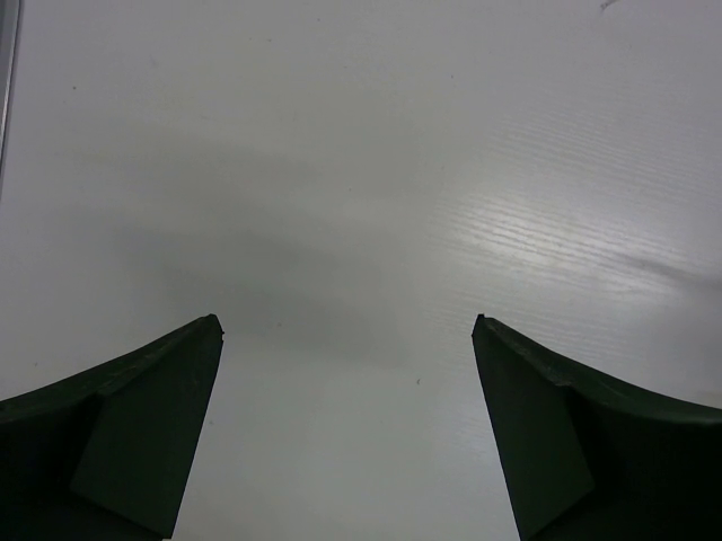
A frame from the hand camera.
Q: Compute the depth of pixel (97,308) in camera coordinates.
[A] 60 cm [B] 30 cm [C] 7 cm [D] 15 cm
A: [B] 30 cm
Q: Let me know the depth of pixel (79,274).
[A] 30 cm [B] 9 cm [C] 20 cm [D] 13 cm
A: [A] 30 cm
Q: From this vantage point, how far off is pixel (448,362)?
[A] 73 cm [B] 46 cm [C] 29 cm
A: [C] 29 cm
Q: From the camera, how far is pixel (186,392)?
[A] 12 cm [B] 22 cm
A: [A] 12 cm
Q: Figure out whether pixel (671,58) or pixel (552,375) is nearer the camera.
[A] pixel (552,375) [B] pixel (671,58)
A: [A] pixel (552,375)
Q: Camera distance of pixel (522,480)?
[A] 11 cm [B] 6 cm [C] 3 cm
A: [A] 11 cm
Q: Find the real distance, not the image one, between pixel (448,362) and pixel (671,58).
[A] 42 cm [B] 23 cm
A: [B] 23 cm
